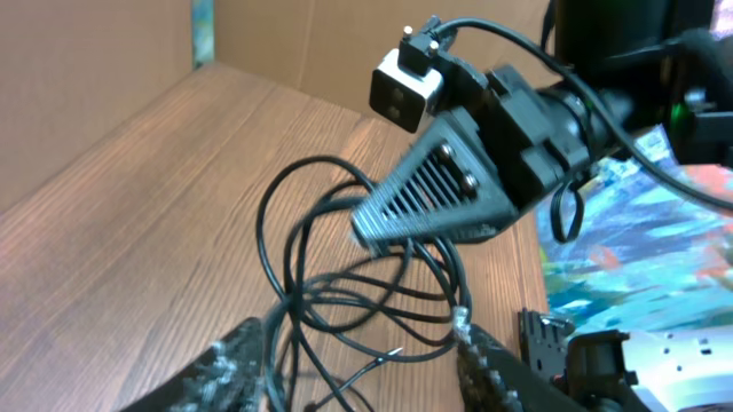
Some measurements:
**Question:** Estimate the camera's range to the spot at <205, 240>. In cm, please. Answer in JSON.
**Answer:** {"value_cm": 54.1}

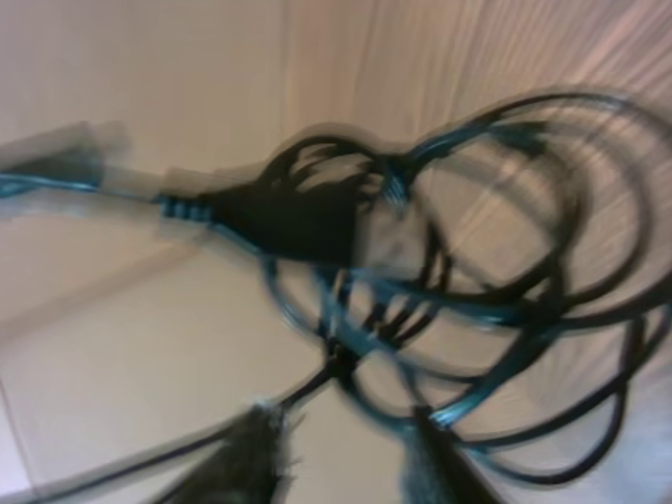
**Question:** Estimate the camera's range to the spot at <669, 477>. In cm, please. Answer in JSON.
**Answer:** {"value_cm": 44.0}

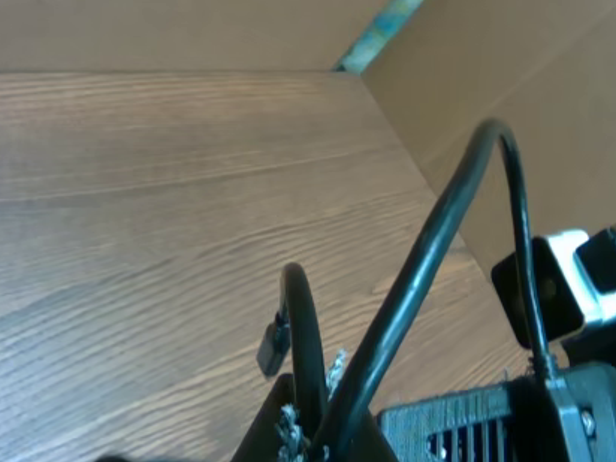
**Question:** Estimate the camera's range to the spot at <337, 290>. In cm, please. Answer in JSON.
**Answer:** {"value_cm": 62.1}

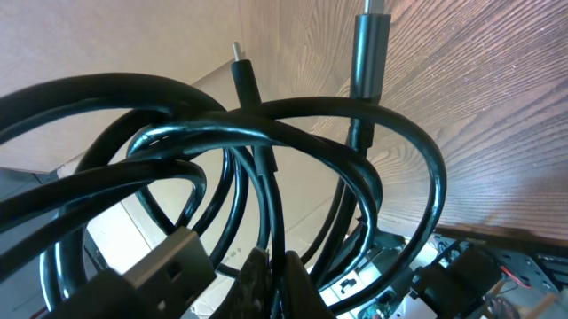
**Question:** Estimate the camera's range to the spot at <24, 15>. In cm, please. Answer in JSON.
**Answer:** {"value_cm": 46.1}

